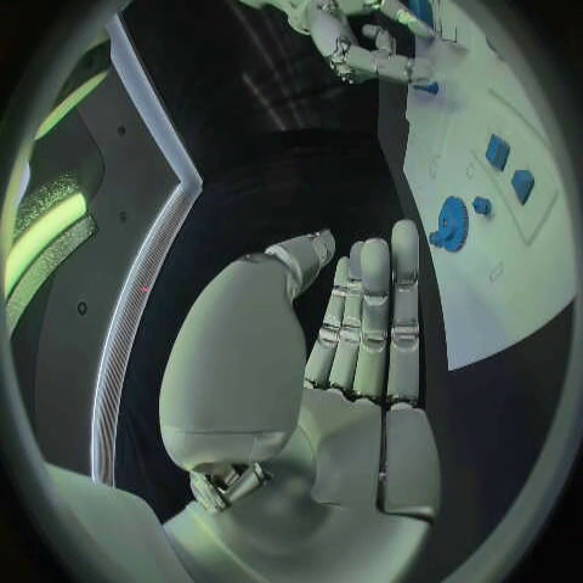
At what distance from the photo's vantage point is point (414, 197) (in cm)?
29.0

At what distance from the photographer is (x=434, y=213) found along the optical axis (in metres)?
0.21

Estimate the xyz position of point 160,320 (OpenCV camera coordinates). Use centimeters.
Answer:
(-91.4, 15.7, 90.8)

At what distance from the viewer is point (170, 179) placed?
4.210ft

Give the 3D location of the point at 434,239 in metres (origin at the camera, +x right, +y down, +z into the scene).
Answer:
(0.215, -0.063, 0.193)

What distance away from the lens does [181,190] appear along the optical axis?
1.38 meters

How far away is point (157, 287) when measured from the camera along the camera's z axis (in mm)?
1062

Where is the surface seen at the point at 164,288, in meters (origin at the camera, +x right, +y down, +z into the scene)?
(-0.978, -0.019, 1.021)

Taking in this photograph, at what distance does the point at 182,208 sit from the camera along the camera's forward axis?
136.0 cm

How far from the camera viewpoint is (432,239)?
0.20 metres

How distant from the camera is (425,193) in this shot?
234 millimetres

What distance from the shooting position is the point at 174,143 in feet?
4.36
